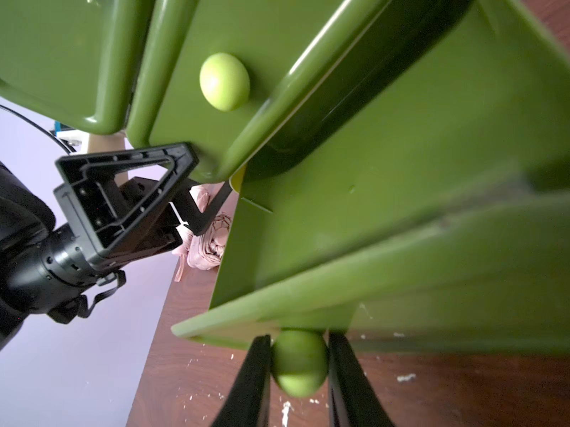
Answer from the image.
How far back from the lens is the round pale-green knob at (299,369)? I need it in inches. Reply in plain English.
From where the picture was taken, the round pale-green knob at (299,369) is about 3.1 in away.
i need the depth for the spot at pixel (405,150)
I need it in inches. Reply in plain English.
The distance from the camera to the spot at pixel (405,150) is 4.7 in.
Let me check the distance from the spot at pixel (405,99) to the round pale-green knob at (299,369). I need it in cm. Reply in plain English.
Going straight from the spot at pixel (405,99) to the round pale-green knob at (299,369) covers 13.2 cm.
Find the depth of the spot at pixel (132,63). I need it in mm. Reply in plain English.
The estimated depth of the spot at pixel (132,63) from the camera is 121 mm.
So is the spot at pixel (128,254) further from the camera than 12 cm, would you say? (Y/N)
Y
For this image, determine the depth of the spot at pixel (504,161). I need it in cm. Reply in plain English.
Looking through the camera, the spot at pixel (504,161) is about 8.5 cm away.
